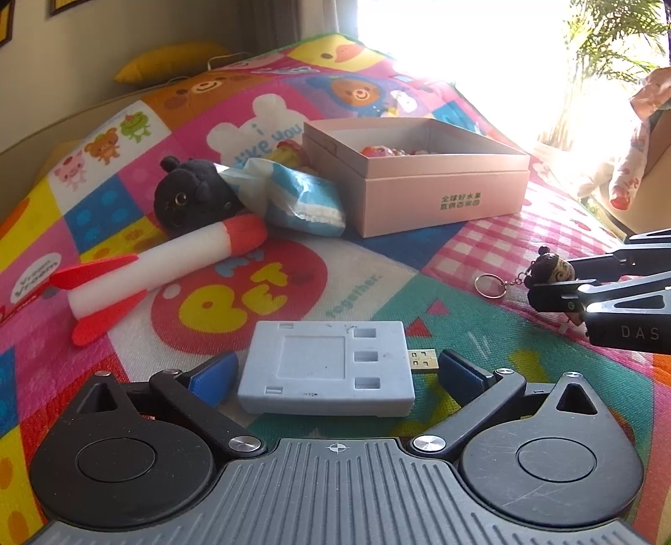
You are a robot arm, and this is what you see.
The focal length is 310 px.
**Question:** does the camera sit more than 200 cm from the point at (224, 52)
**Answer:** nope

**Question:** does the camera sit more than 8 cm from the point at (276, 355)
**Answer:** yep

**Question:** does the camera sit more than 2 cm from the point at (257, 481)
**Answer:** yep

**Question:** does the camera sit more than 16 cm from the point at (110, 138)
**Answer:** yep

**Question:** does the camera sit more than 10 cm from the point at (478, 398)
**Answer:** nope

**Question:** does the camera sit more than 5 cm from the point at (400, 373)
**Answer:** yep

